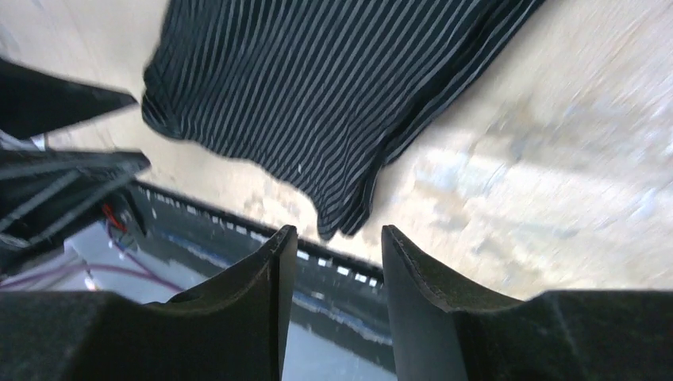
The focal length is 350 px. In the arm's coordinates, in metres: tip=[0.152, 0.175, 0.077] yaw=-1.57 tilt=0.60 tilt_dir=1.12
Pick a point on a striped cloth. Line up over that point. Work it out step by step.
Striped cloth: pixel (305, 85)
Going straight down, the gripper lands at: (403, 161)
Offset right in the image ~ -0.060 m
Offset up in the image ~ 0.035 m
Image right, in the arm's axes = (cos(yaw), sin(yaw)) = (cos(-1.57), sin(-1.57)) = (0.001, -1.000)
Image up, in the arm's axes = (-sin(yaw), cos(yaw)) = (1.000, 0.001)
Move = offset right * image right + offset up * image up = -0.060 * (0.001, -1.000) + 0.035 * (1.000, 0.001) = (0.035, 0.060) m
Target = tip + move = (0.152, 0.175) + (0.035, 0.060) = (0.187, 0.235) m
Distance to move = sqrt(0.035**2 + 0.060**2) = 0.069 m
Already lined up (within 0.02 m)? 0.069 >= 0.02, so no
